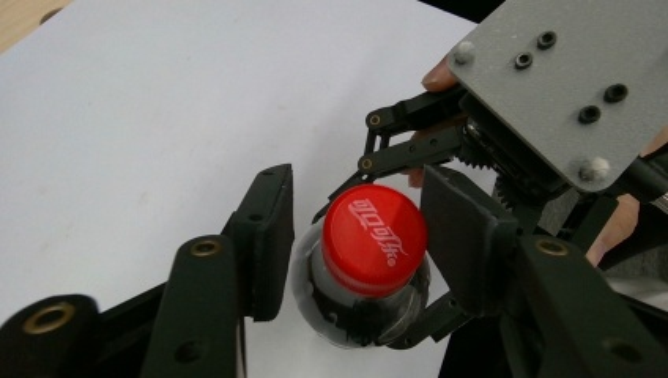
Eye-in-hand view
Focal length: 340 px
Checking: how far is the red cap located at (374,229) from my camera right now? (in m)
0.093
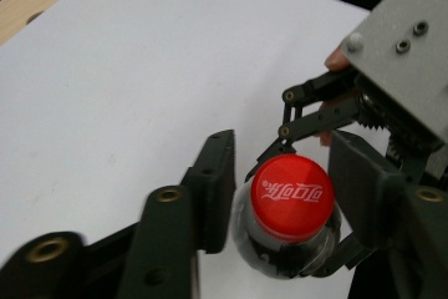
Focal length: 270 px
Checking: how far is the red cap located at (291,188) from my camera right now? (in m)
0.092
